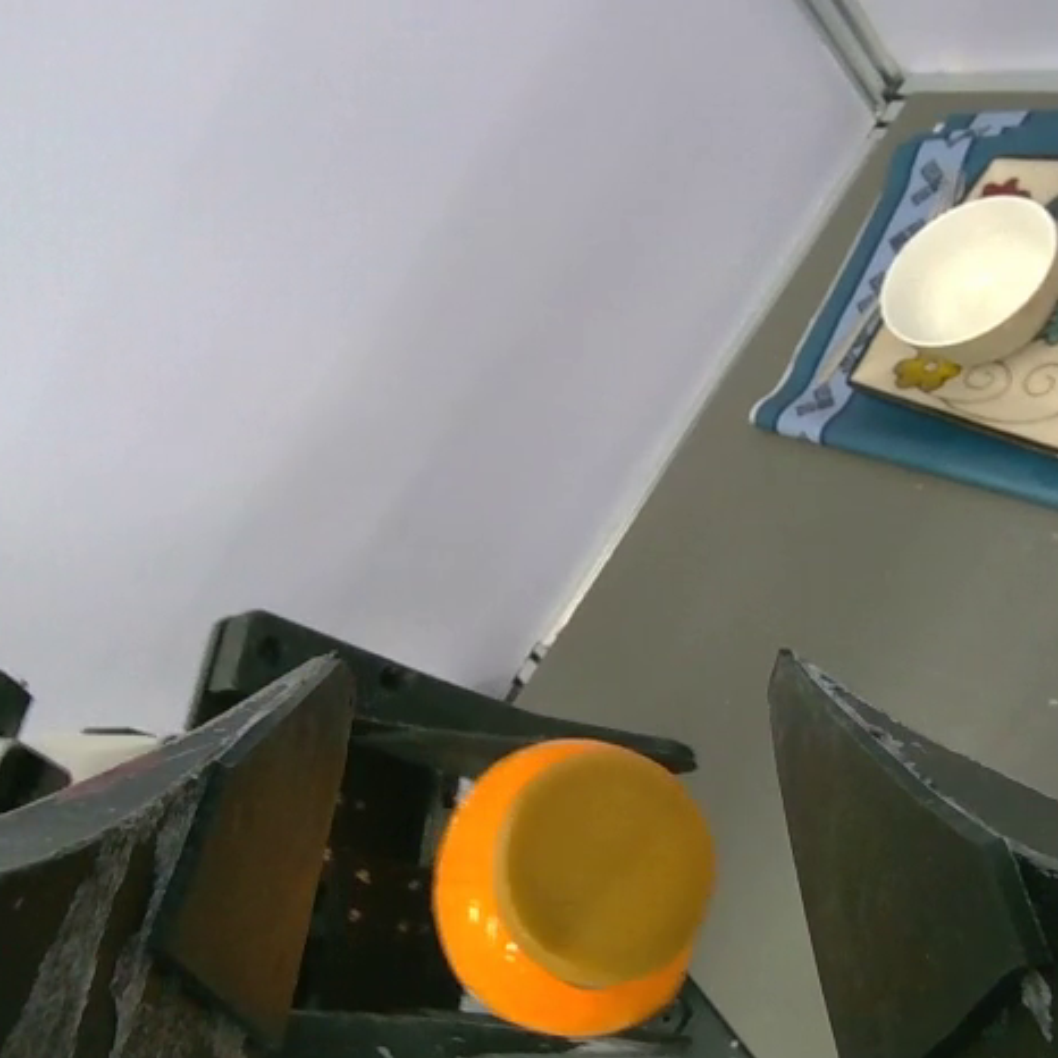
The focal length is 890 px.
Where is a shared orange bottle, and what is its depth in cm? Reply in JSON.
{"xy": [575, 857], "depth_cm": 18.0}
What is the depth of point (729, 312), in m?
0.864
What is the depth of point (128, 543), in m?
0.680
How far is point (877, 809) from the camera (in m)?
0.097
